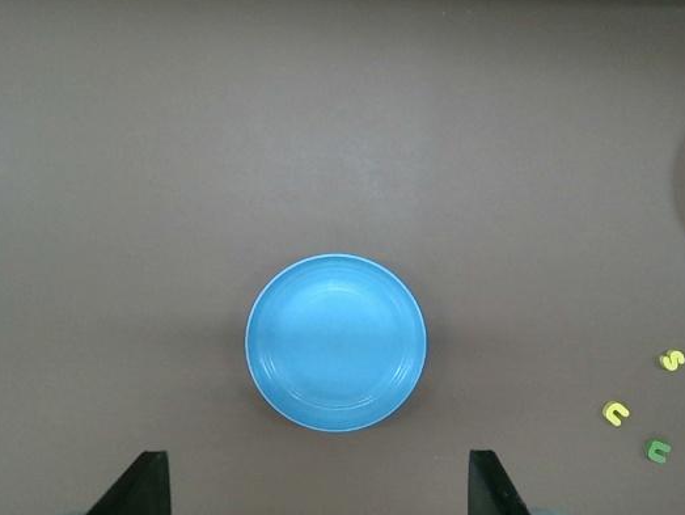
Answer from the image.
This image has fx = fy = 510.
sensor-to-blue plate near [335, 342] distance (centimetres) ... 57.1
pixel [610, 400] distance from lens (centimetres) ... 58.0
sensor-to-pixel [578, 341] distance (centimetres) ... 57.6
the blue plate near [335, 342] / pixel [185, 337] distance (centimetres) ... 17.1
